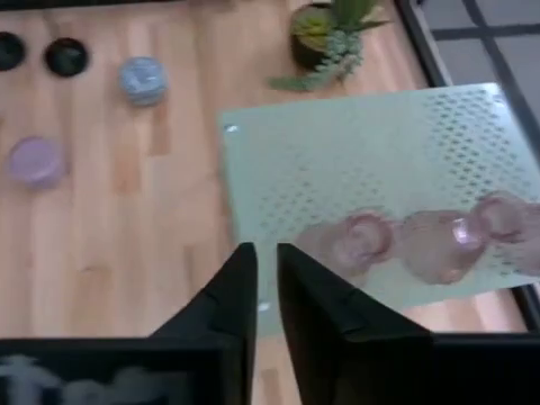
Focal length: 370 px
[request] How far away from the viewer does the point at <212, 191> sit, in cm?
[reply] 47.8 centimetres
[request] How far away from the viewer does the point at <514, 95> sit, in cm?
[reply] 168.2 centimetres
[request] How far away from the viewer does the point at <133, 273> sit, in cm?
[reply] 42.5 centimetres
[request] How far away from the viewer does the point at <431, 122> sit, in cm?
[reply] 40.3 centimetres
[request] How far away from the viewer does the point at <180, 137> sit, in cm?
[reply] 49.8 centimetres
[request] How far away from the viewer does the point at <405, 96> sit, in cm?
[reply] 41.0 centimetres
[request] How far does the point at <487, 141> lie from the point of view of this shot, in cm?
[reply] 40.5 centimetres
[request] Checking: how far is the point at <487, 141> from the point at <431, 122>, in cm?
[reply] 6.2 centimetres
